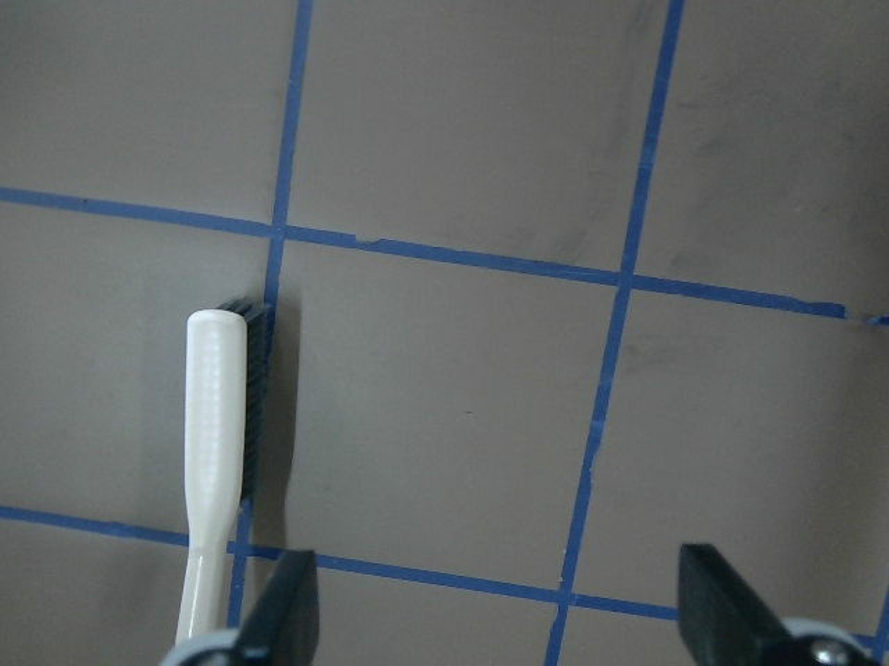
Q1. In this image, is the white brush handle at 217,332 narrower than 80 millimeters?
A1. Yes

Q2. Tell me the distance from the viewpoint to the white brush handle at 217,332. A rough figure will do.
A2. 0.40 meters

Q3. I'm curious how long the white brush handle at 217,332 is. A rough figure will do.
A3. 0.21 meters

